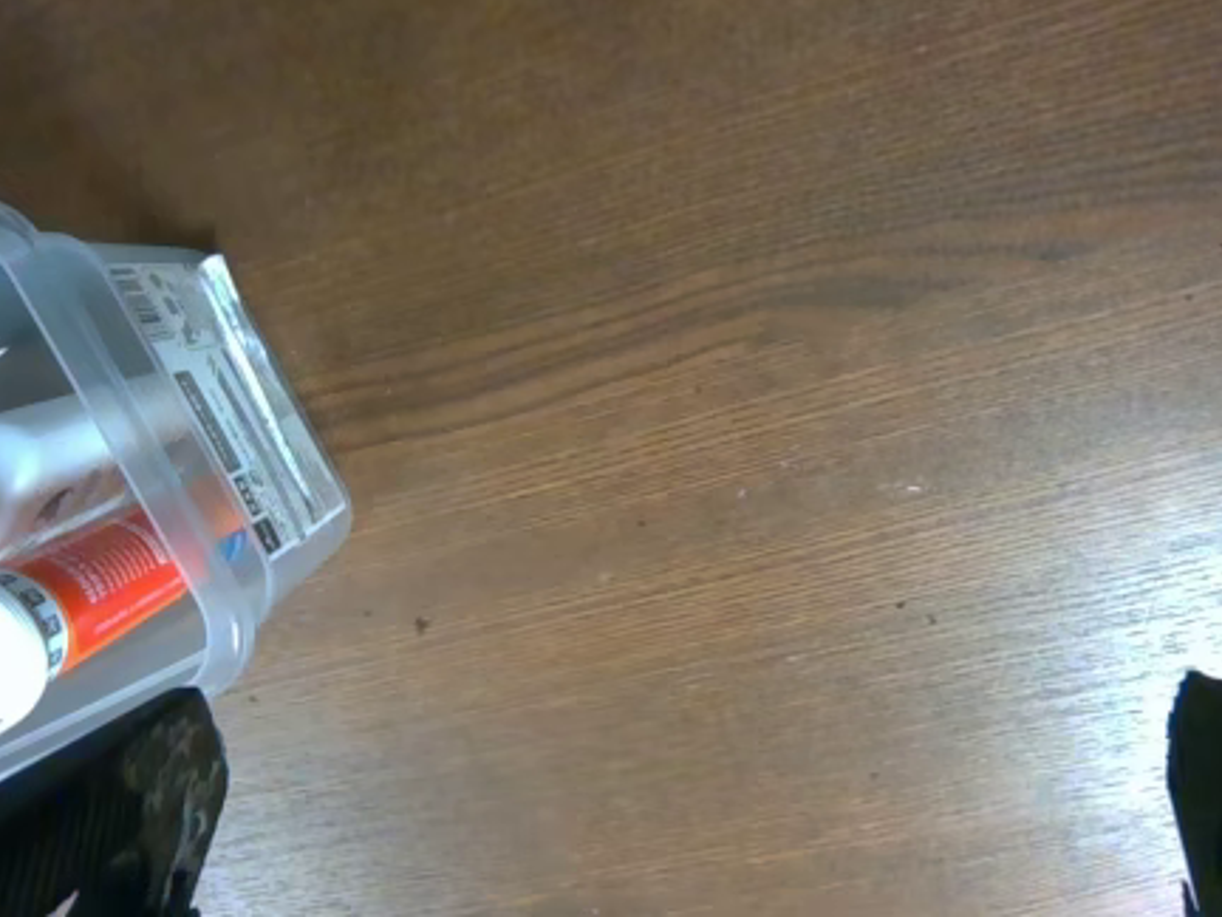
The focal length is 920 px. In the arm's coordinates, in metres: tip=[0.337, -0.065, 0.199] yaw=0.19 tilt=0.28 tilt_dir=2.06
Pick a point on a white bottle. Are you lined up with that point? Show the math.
White bottle: pixel (4, 479)
Where the gripper would land: (716, 408)
Gap right in the picture: about -0.169 m
Gap up in the picture: about -0.004 m
Picture right, in the arm's axes = (cos(yaw), sin(yaw)) = (cos(0.19), sin(0.19)) = (0.982, 0.189)
Picture up, in the arm's axes = (-sin(yaw), cos(yaw)) = (-0.189, 0.982)
Move = gap right * picture right + gap up * picture up = -0.169 * (0.982, 0.189) + (-0.004) * (-0.189, 0.982) = (-0.165, -0.036) m
Goal = tip + move = (0.337, -0.065) + (-0.165, -0.036) = (0.172, -0.101) m
Distance to move = sqrt((-0.165)^2 + (-0.036)^2) = 0.169 m
Lined up (within 0.02 m)? 0.169 >= 0.02, so no
